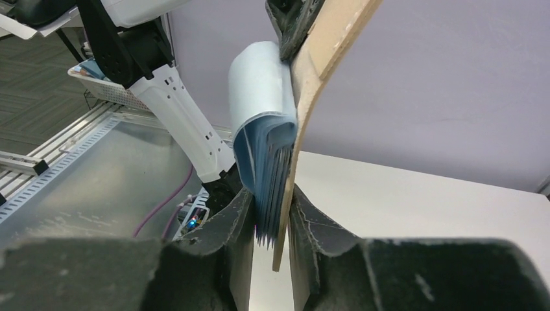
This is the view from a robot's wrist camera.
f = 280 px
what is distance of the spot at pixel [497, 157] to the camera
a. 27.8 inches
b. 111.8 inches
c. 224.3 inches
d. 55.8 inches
a.
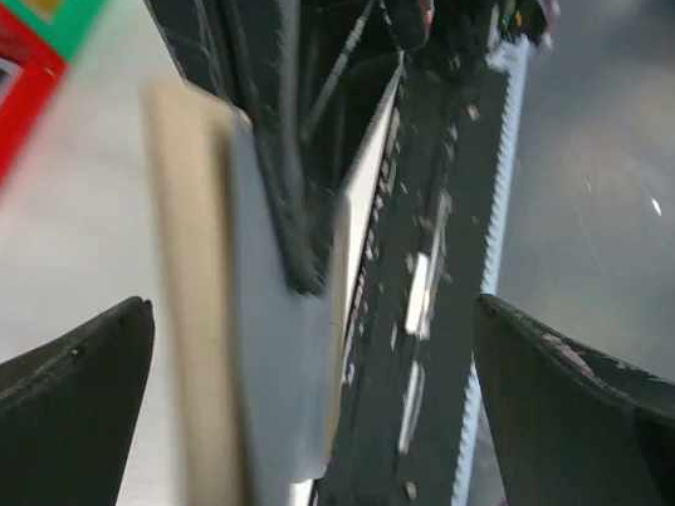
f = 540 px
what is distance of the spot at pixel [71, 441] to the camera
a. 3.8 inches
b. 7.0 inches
a.
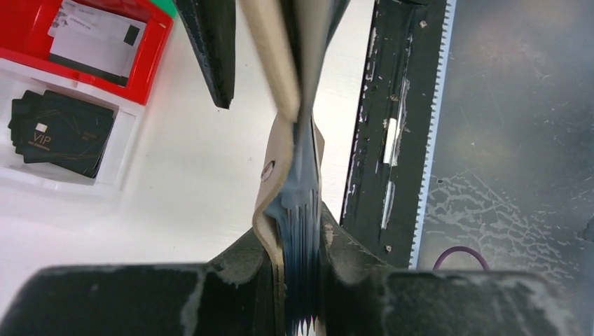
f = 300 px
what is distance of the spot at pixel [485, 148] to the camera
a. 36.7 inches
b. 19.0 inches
b.
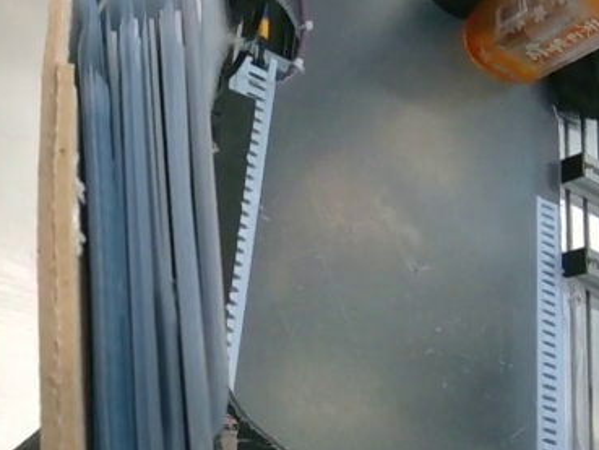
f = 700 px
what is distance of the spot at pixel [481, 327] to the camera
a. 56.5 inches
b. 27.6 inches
b.
